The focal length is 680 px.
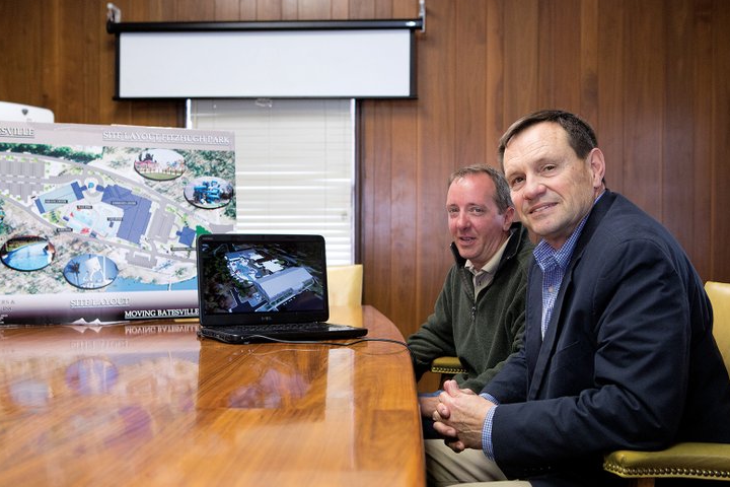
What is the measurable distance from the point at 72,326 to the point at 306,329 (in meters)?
0.69

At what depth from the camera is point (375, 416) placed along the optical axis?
90 centimetres

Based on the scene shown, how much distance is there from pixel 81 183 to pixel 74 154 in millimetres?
83

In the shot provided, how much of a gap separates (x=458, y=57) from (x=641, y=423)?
10.9 feet

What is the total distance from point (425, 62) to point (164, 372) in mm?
3285

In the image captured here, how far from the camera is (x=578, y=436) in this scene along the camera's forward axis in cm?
116

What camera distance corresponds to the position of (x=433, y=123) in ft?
13.6

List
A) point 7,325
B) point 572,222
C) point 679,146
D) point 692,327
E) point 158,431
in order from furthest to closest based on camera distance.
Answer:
point 679,146, point 7,325, point 572,222, point 692,327, point 158,431

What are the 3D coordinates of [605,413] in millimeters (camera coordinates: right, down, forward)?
(403, 284, 1136)

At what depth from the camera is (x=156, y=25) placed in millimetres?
4101

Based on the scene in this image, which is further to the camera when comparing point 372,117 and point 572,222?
point 372,117

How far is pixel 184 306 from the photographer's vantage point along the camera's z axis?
2011 mm

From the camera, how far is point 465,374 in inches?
88.4

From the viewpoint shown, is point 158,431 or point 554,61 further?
point 554,61

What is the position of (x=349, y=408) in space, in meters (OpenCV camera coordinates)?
(-0.02, 0.23, 0.95)

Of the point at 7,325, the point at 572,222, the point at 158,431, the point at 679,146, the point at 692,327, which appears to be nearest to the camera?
the point at 158,431

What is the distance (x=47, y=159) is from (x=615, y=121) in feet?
10.8

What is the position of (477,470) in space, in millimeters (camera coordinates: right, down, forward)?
(263, 532, 1589)

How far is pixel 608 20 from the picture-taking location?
4.08 m

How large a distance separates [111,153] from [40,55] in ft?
9.24

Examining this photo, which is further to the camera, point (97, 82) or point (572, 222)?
point (97, 82)

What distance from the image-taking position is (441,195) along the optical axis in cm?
414

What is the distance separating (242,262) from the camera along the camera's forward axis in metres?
1.85
